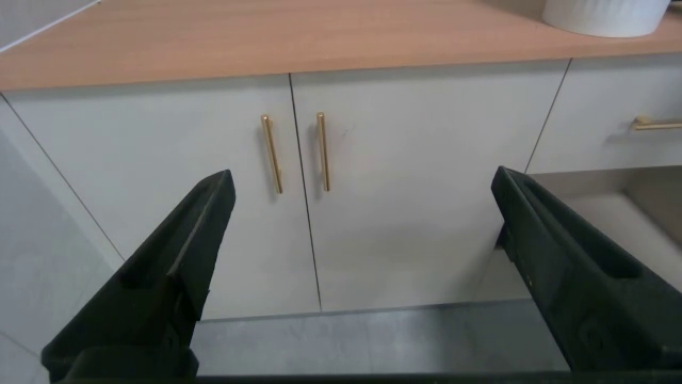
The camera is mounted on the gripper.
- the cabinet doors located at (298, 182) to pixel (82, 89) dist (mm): 327
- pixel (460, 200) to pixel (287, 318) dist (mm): 627
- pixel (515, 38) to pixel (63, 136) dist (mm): 668
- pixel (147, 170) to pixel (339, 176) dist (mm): 308
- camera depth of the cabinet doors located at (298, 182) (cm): 59.5
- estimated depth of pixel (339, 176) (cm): 59.3
